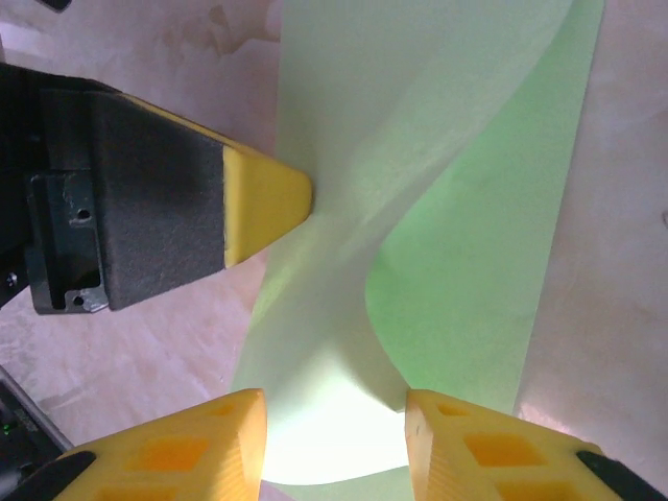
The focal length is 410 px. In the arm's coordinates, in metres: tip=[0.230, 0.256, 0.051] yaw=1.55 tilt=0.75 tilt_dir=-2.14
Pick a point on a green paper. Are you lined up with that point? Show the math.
Green paper: at (455, 282)
Where the gripper would land if lowered straight down: (421, 360)
Offset right in the image ≈ 0.010 m
Offset up in the image ≈ 0.025 m
Image right, in the arm's axes = (cos(yaw), sin(yaw)) = (cos(1.55), sin(1.55)) = (0.021, 1.000)
Image up, in the arm's axes = (-sin(yaw), cos(yaw)) = (-1.000, 0.021)
Move = offset right × image right + offset up × image up = 0.010 × (0.021, 1.000) + 0.025 × (-1.000, 0.021) = (-0.025, 0.011) m
New position = tip + move = (0.230, 0.256) + (-0.025, 0.011) = (0.205, 0.267) m
Distance to move = √((-0.025)² + 0.011²) = 0.027 m
Lined up (within 0.02 m)? 0.027 ≥ 0.02, so no
